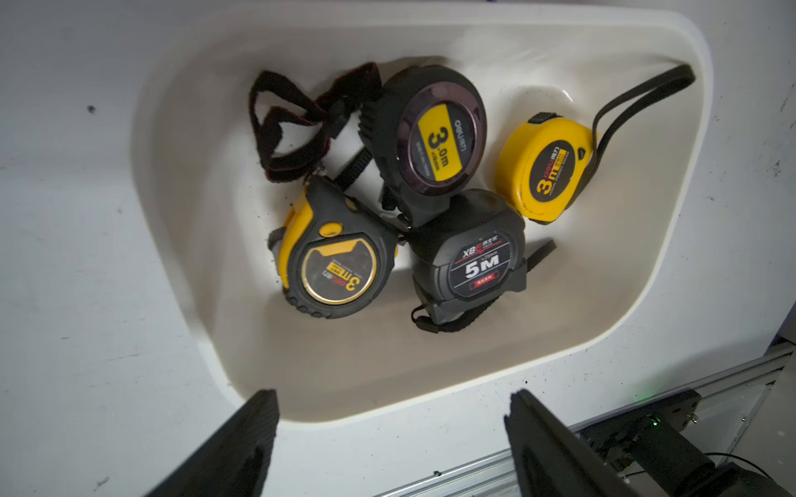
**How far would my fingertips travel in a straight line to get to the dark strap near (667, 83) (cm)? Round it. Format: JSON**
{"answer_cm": 18}

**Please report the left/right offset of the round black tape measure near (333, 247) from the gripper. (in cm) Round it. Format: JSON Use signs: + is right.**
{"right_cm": -3}

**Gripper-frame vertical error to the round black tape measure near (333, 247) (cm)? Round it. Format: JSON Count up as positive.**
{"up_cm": 2}

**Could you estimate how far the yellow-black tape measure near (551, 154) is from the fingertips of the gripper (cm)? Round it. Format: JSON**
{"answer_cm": 15}

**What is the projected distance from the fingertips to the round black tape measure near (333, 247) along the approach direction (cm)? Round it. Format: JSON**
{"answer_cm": 6}

